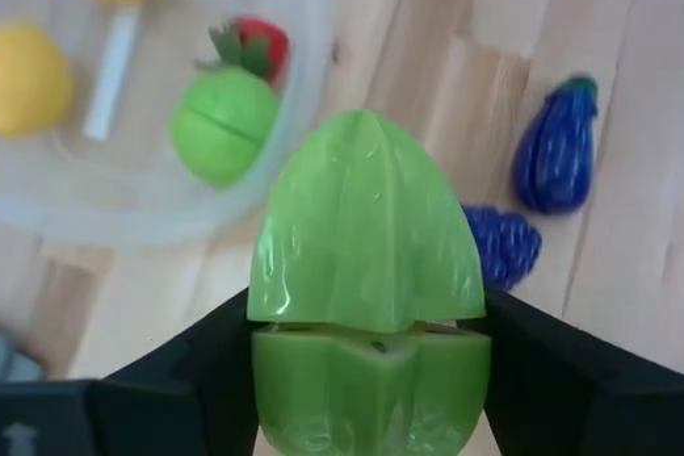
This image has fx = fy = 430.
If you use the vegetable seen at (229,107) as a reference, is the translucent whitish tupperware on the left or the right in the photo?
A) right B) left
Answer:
B)
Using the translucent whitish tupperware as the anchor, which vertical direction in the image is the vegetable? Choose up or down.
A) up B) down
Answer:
A)
